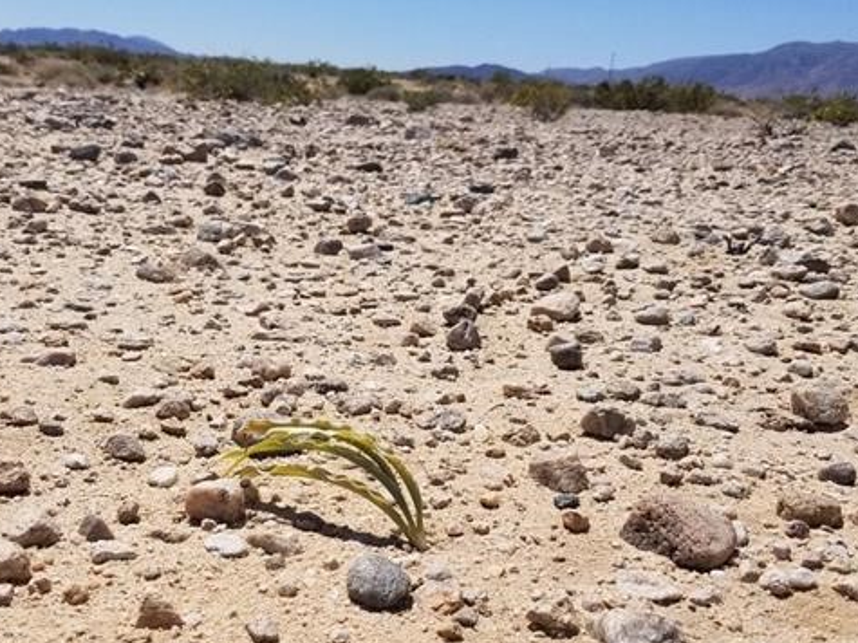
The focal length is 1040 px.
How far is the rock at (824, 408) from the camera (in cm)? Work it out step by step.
Edge pixels: (790, 407), (849, 407)
True span ≈ 8.9 cm
Apparent span = 849 − 790 = 59 px
Distance from the camera = focal length × true span ÷ apparent span = 1040 × 8.9 ÷ 59 = 156.9 cm
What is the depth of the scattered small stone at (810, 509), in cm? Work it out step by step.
Edge pixels: (777, 501), (843, 519)
True span ≈ 6.4 cm
Apparent span = √((843 − 777)² + (519 − 501)²) = 68 px
Distance from the camera = focal length × true span ÷ apparent span = 1040 × 6.4 ÷ 68 = 97.9 cm
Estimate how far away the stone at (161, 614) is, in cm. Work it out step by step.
Edge pixels: (136, 619), (182, 619)
True span ≈ 4.0 cm
Apparent span = 182 − 136 = 46 px
Distance from the camera = focal length × true span ÷ apparent span = 1040 × 4.0 ÷ 46 = 90.4 cm
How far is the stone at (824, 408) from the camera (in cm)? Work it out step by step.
Edge pixels: (791, 408), (849, 408)
True span ≈ 8.9 cm
Apparent span = 849 − 791 = 58 px
Distance from the camera = focal length × true span ÷ apparent span = 1040 × 8.9 ÷ 58 = 159.6 cm
